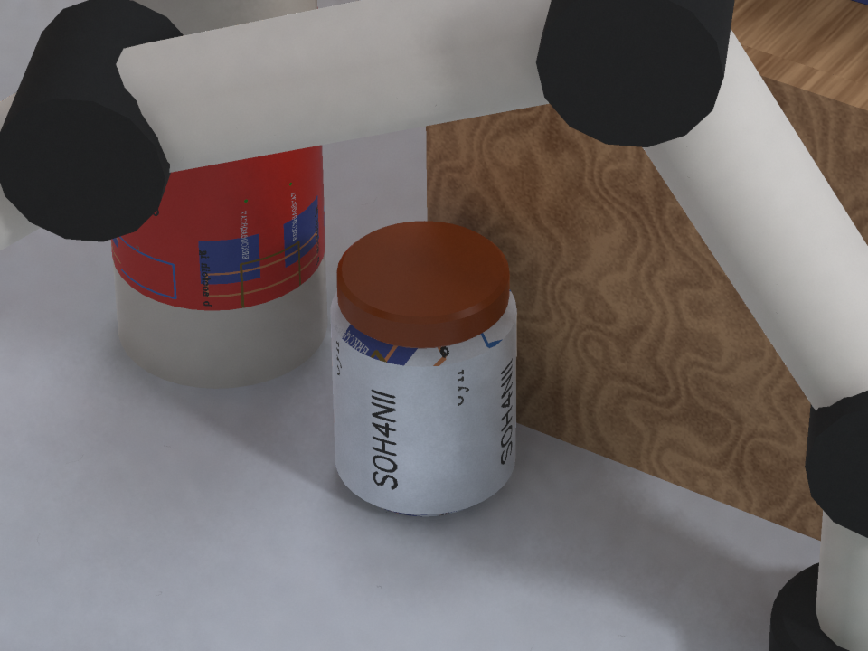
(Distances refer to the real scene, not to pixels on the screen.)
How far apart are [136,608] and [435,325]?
0.516ft

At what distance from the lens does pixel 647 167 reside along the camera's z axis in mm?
1369

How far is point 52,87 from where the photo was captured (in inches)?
49.22

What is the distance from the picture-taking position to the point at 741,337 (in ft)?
4.55

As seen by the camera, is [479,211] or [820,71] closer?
[820,71]

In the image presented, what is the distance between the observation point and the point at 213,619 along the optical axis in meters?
1.39

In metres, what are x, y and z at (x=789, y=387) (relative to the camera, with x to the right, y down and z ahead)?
(0.135, 0.023, 1.387)

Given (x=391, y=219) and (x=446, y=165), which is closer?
(x=446, y=165)

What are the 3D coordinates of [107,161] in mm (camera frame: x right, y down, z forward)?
(-112, -56, 1255)

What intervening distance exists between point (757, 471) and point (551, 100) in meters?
0.29

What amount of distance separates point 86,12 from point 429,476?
9.59 inches

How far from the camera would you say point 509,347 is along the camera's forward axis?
55.29 inches

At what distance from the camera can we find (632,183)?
1.38 m

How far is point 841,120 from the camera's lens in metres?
1.30

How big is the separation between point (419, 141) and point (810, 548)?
0.32 meters

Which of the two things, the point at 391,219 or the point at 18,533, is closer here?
the point at 18,533

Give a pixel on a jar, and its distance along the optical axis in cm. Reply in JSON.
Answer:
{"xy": [424, 368], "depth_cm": 138.3}

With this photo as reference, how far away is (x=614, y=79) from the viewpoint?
117.1 centimetres
